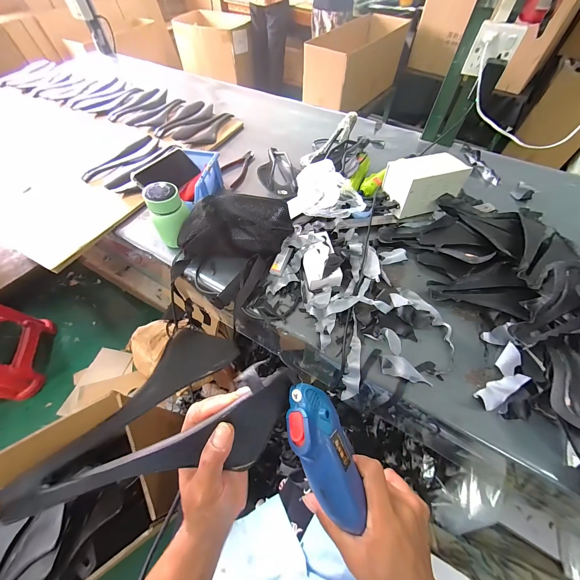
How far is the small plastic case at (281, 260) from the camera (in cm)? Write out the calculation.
Edges: (289, 246), (274, 275)
Actual size ≈ 6.7 cm
Apparent size = √((289 − 274)² + (275 − 246)²) = 33 px
Focal length ≈ 260 px
Depth = focal length × actual size / apparent size = 260 × 6.7 / 33 = 52.8 cm
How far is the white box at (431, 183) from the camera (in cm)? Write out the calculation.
Edges: (381, 189), (471, 168)
Actual size ≈ 21.1 cm
Apparent size = √((471 − 381)² + (189 − 168)²) = 92 px
Depth = focal length × actual size / apparent size = 260 × 21.1 / 92 = 59.6 cm
